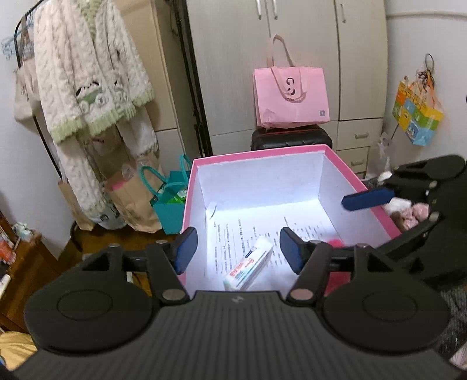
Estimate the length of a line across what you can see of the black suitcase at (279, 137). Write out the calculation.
Physical span: about 35.3 cm
Opposite edges: (251, 138), (329, 136)
Span in pixels = sqrt((329 - 251)^2 + (138 - 136)^2) = 78 px
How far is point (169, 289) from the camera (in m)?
0.06
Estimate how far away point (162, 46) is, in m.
0.89
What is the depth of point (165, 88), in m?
1.01
